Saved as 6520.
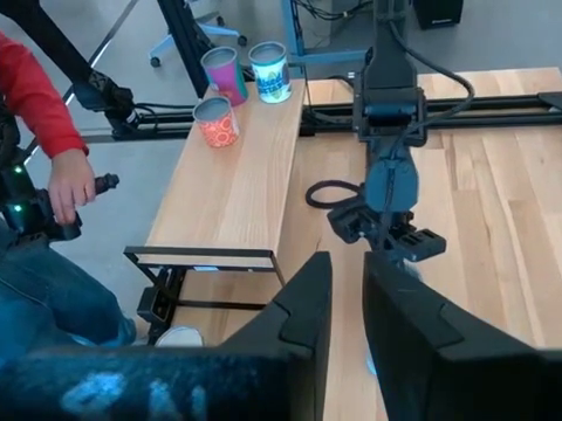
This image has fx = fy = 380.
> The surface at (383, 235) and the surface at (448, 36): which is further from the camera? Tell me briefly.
The surface at (448, 36) lies farther out.
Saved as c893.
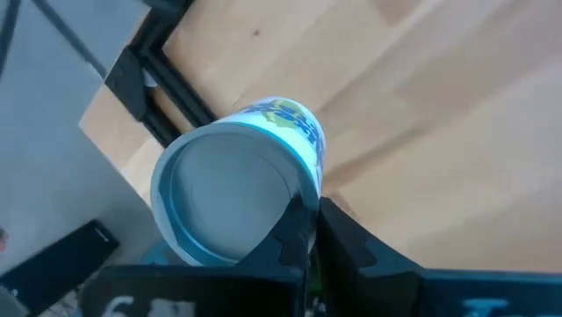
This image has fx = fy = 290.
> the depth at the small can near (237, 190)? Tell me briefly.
11.2 cm, roughly.
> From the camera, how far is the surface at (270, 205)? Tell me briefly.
It's roughly 11.1 cm from the lens.
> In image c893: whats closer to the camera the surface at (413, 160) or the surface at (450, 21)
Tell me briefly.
That's the surface at (450, 21).
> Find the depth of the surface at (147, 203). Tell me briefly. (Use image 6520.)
The camera is 198.2 cm from the surface at (147, 203).
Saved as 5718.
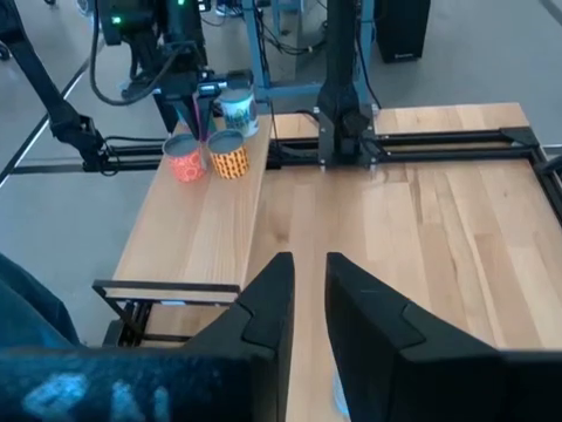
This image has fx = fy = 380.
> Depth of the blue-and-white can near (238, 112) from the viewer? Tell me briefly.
Estimated at 66.8 cm.
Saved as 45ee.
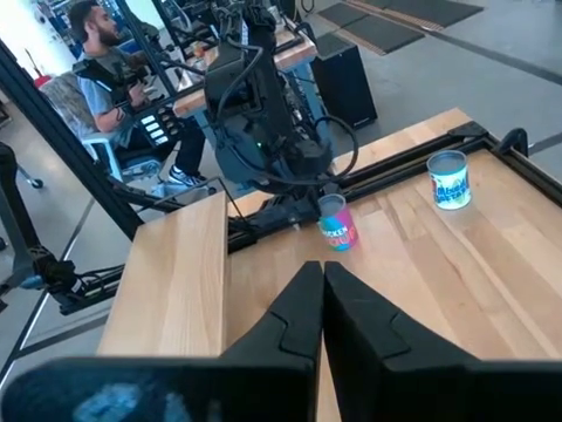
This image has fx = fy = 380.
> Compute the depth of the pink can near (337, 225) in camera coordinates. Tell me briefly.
Maybe 68.1 cm.
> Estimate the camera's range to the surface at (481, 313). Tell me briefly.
Somewhere near 51.1 cm.
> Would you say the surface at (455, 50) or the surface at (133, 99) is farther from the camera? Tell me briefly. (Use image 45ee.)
The surface at (455, 50), I'd say.
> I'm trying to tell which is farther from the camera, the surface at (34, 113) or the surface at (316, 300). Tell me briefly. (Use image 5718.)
The more distant is the surface at (34, 113).
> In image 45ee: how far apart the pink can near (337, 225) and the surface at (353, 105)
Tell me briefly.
They're about 219.3 cm apart.
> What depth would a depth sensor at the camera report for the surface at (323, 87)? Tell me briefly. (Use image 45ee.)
I'd estimate 268.3 cm.
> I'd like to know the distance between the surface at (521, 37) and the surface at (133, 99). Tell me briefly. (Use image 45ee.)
Around 290.0 cm.
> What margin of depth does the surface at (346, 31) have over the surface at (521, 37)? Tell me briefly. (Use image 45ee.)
Looks like 164.4 cm.
